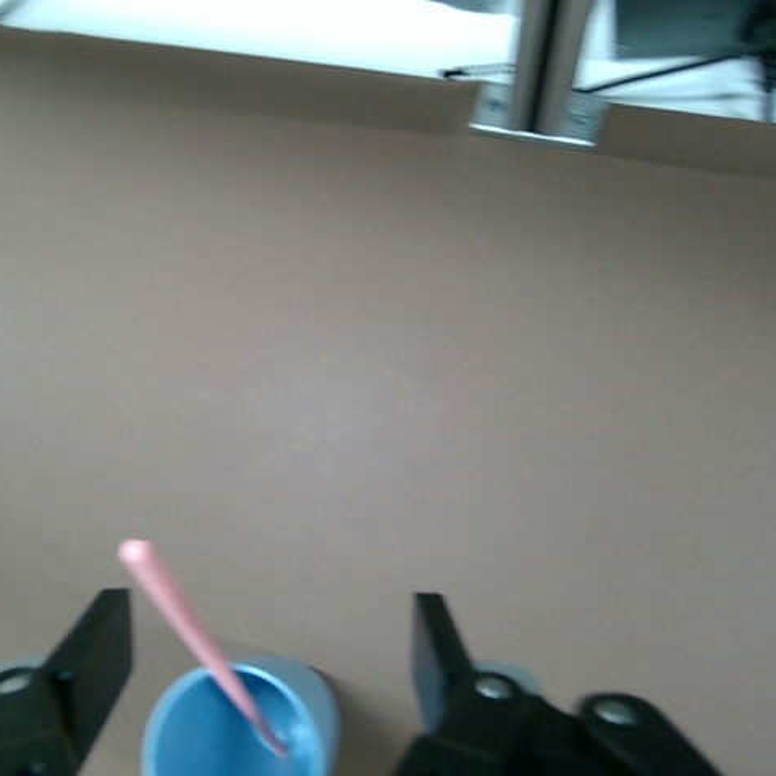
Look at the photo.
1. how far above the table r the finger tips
About 22.2 cm.
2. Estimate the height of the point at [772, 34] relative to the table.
About 1.7 cm.
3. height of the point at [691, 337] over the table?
About 0.0 cm.
